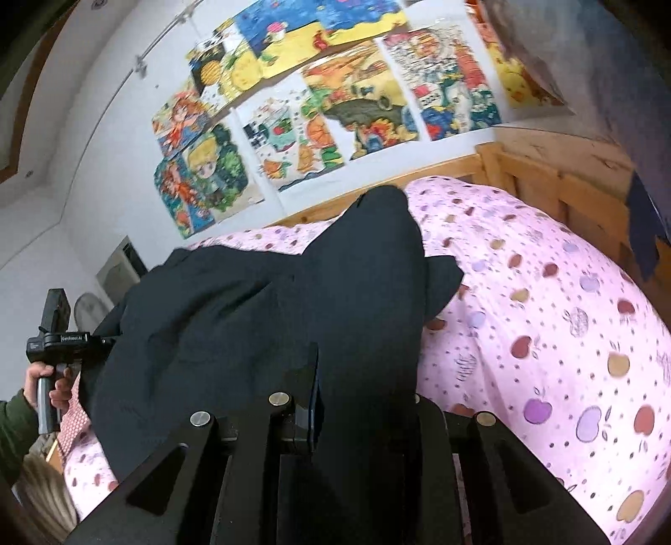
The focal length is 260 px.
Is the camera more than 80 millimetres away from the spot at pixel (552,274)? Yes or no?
yes

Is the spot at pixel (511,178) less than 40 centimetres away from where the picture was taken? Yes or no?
no

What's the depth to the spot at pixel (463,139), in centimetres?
roughly 62.2 centimetres

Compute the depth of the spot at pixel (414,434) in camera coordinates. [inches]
roughly 2.7 inches

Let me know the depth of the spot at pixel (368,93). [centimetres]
roughly 61.0 centimetres

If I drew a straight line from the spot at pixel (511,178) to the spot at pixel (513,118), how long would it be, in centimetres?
roughly 23.6 centimetres

